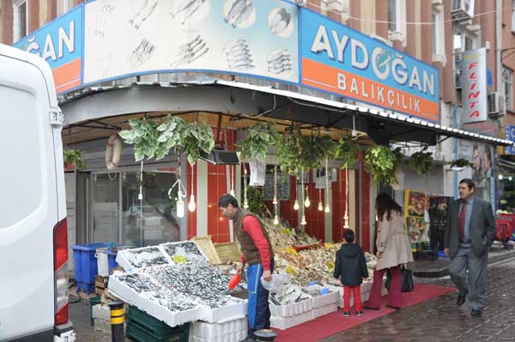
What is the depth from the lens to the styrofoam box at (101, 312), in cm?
697.3
